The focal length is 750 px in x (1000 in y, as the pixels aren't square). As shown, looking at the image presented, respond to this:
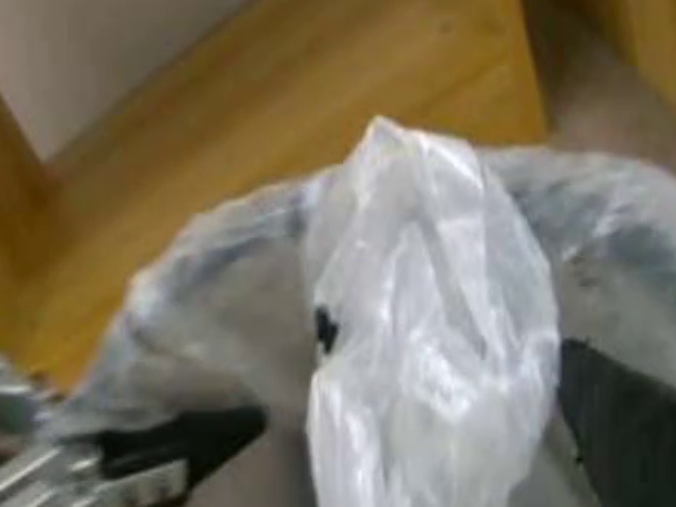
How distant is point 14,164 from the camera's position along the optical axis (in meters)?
0.957

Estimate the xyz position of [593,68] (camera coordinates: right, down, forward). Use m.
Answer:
(0.233, -0.127, 0.775)

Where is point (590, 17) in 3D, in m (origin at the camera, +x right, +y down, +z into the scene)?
(0.240, -0.169, 0.812)

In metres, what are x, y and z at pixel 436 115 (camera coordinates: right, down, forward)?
(0.084, -0.091, 0.717)

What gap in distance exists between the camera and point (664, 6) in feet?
2.138

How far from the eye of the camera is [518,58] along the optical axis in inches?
27.96

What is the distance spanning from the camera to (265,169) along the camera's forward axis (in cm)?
77.8

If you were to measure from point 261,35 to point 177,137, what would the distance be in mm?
148

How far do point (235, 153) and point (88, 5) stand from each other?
0.437 m

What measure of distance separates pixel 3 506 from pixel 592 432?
0.123 meters

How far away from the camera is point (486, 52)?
2.349ft

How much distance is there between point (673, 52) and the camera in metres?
0.662

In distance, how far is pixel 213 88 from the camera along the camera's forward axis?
943 millimetres

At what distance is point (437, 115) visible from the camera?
2.354ft

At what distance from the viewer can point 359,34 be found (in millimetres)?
845
